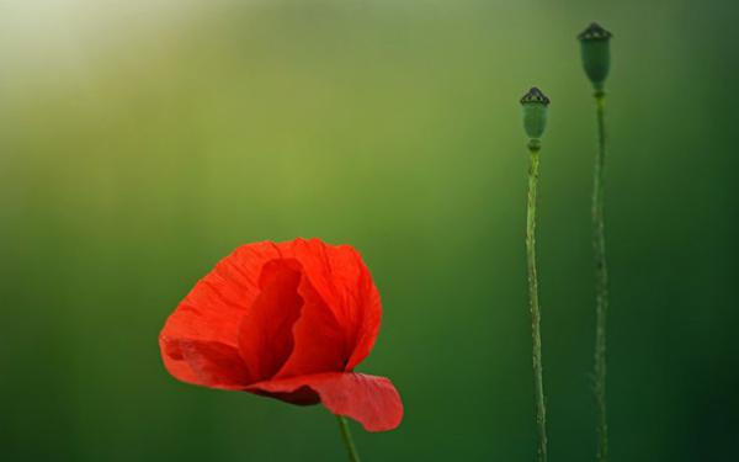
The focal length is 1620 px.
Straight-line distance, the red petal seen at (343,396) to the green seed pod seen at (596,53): 10.8 centimetres.
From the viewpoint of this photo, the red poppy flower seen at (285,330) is 46.0 centimetres away.
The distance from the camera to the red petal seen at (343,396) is 41.6 centimetres.
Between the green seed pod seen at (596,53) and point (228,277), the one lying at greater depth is point (228,277).
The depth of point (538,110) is 42.5 centimetres.
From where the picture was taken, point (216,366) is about 44.5 centimetres away.
